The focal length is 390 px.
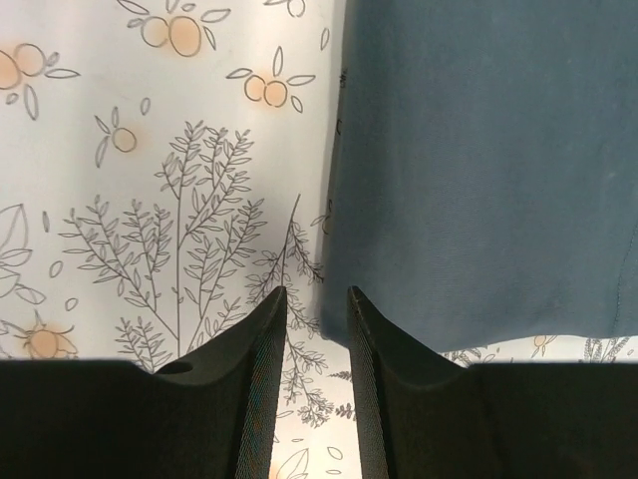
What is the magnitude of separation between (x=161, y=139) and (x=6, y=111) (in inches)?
1.96

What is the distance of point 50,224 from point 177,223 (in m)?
0.046

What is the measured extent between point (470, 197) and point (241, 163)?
0.099 metres

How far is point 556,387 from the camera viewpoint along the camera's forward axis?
1.27 inches

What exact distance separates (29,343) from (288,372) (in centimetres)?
11.0

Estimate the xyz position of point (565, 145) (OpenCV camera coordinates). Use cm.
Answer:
(11.1, -4.4, 17.4)

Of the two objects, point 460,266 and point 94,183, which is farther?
point 460,266

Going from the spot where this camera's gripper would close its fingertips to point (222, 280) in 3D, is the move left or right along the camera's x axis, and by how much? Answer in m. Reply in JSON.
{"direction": "left", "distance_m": 0.040}

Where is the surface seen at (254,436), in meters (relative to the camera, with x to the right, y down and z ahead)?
(-0.013, 0.039, 0.078)

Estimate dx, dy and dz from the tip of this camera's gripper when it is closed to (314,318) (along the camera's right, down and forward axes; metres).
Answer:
(-0.001, 0.016, 0.034)

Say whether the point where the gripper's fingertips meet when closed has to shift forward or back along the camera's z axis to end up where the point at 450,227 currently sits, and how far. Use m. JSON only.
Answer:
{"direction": "forward", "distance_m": 0.025}

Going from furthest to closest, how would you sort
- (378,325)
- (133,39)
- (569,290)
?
(569,290)
(133,39)
(378,325)

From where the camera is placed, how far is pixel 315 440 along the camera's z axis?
20.6cm

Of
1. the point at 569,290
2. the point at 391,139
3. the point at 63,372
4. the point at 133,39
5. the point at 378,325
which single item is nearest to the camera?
the point at 63,372

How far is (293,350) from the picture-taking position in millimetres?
186

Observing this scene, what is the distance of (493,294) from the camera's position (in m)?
0.190

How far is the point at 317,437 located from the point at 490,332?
0.105 meters

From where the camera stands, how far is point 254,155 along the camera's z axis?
0.507 feet

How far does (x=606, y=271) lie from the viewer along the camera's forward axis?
0.204m

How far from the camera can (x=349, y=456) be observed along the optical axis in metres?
0.215

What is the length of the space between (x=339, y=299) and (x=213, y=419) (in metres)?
0.130

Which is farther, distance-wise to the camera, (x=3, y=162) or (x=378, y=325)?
(x=3, y=162)

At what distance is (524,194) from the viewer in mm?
177

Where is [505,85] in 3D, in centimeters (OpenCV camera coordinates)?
(7.6, -6.5, 15.8)

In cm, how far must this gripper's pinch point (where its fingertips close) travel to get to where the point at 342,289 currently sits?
3.1

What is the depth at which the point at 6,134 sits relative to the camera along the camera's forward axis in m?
0.133

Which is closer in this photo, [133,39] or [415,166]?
[133,39]
